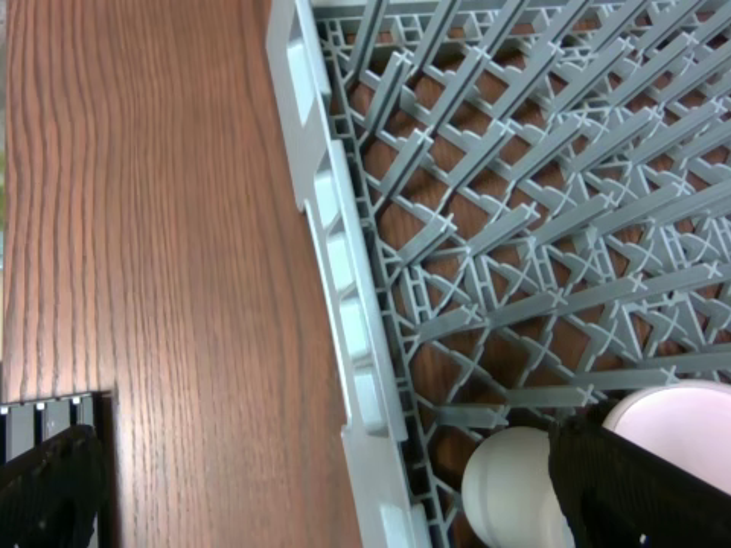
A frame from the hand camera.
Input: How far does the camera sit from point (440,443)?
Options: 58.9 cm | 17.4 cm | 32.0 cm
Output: 32.0 cm
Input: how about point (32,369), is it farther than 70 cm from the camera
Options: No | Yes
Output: No
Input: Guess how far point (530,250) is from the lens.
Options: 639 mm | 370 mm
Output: 370 mm
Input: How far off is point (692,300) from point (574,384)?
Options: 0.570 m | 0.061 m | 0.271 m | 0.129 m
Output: 0.129 m
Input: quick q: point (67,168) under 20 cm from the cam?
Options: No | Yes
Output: No
